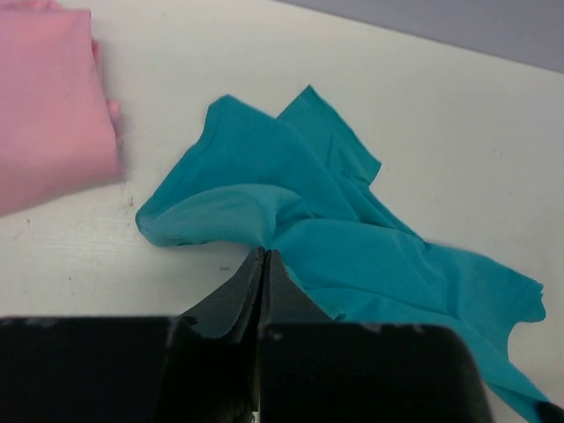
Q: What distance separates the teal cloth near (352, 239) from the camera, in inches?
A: Around 16.6 in.
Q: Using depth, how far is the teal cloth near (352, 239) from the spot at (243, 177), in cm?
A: Around 15.1 cm.
